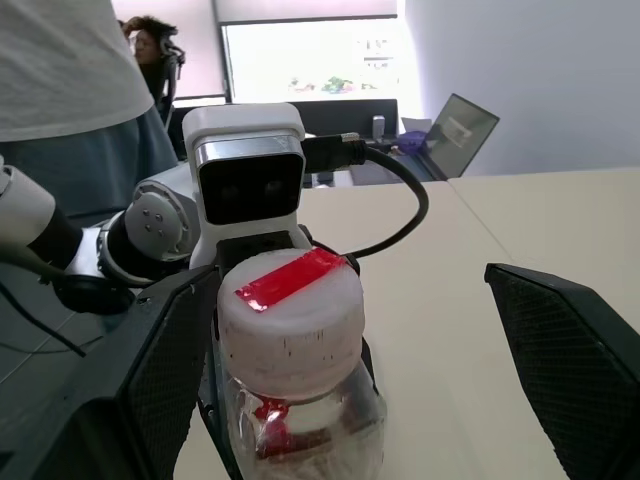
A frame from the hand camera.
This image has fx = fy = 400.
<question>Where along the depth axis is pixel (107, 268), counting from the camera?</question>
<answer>0.307 m</answer>
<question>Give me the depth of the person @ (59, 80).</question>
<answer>0.770 m</answer>
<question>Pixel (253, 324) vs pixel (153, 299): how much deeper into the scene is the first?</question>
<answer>0.023 m</answer>
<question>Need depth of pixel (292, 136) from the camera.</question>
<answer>0.156 m</answer>
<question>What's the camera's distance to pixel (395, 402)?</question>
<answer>0.335 m</answer>
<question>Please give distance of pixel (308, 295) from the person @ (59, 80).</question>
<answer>0.896 m</answer>
